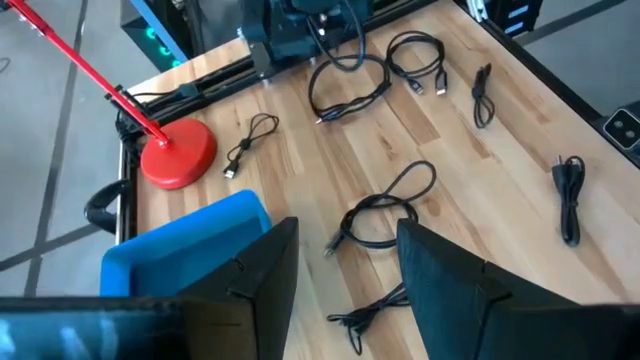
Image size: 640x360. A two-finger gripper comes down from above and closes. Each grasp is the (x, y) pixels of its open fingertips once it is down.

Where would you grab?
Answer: [[549, 200], [587, 201]]

